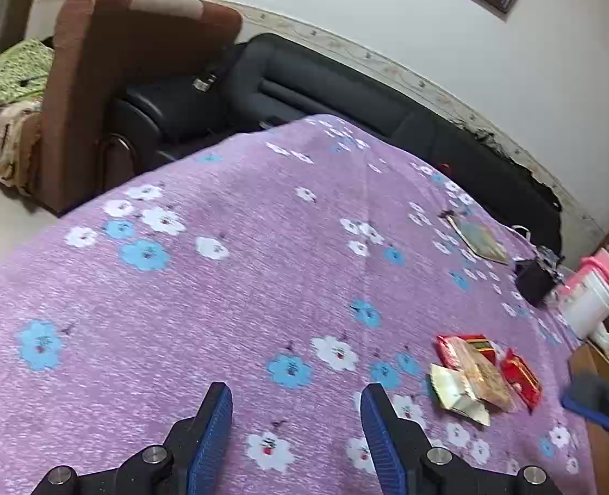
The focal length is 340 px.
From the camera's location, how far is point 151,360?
126 millimetres

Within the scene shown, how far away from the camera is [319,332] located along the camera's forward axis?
0.616ft

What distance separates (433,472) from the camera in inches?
2.45

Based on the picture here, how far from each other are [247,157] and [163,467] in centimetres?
28.3

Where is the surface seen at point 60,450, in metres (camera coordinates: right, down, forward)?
(-0.087, 0.067, 0.078)

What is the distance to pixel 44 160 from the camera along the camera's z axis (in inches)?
37.83

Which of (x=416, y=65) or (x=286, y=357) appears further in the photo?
(x=416, y=65)

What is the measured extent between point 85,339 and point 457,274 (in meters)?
0.342

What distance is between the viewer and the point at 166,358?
0.131 metres

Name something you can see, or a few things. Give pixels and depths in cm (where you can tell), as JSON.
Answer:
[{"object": "pale crinkled wrapper", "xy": [456, 396], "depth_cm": 17.3}, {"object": "worktop", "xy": [192, 309], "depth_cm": 15.8}, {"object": "box", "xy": [595, 445]}]

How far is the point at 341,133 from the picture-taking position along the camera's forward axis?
21.95 inches

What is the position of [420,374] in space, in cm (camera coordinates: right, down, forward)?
(7.7, 8.1, 19.8)

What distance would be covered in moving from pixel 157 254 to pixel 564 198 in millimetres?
2027

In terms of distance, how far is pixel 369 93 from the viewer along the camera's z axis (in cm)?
136.5

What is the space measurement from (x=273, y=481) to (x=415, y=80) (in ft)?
5.734

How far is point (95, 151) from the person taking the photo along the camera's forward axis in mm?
1085

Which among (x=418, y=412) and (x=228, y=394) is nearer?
(x=228, y=394)

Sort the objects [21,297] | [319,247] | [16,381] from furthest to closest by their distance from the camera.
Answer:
[319,247]
[21,297]
[16,381]
